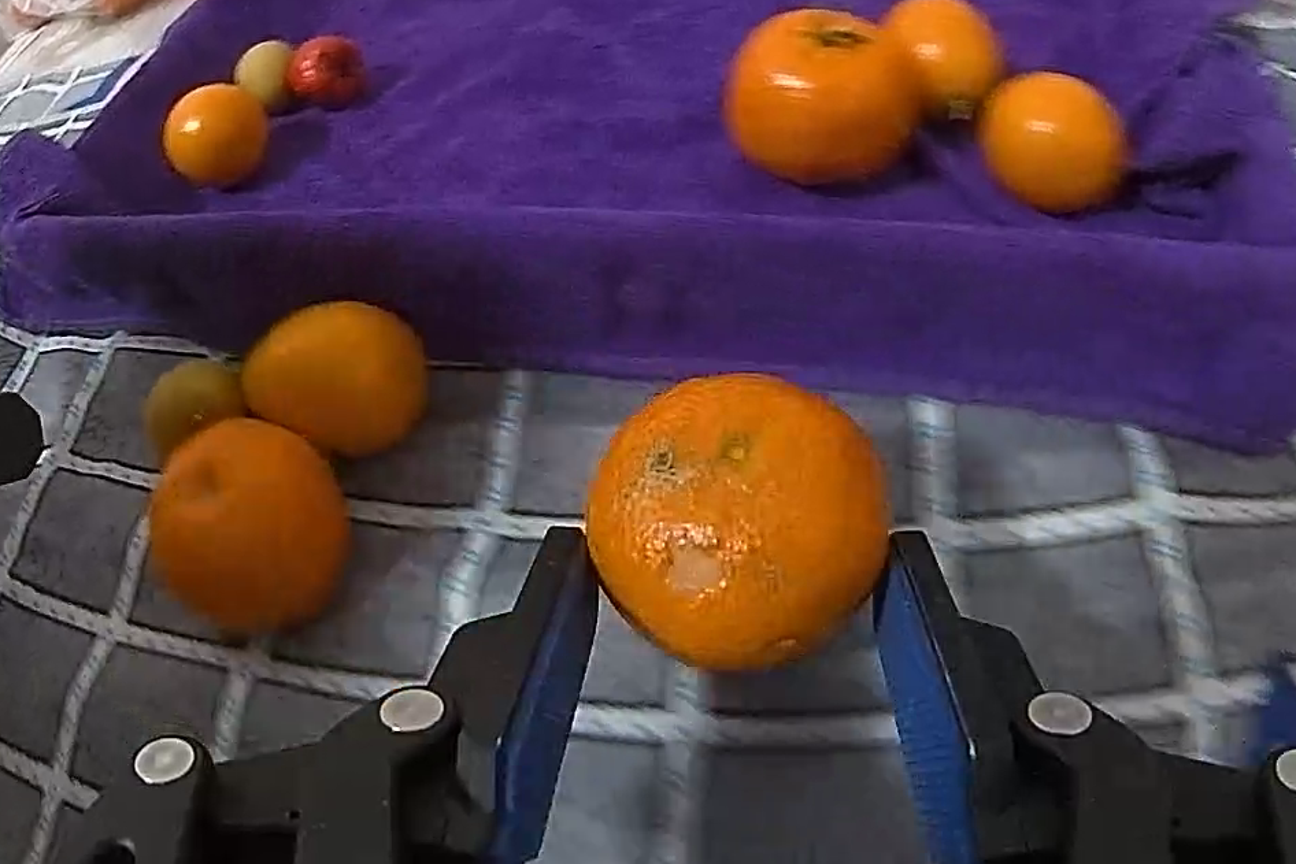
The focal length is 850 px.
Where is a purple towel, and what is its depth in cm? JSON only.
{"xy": [639, 232], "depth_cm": 15.0}
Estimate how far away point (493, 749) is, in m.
0.072
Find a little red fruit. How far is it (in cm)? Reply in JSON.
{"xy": [326, 71], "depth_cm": 23.1}
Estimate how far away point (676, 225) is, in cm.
15.0
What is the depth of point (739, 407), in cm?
11.1
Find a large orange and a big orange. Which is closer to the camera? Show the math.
Large orange: at (737, 497), depth ≈ 10.2 cm
Big orange: at (822, 96), depth ≈ 17.8 cm
Compare the depths: 10.2 < 17.8
Closer to the camera: large orange
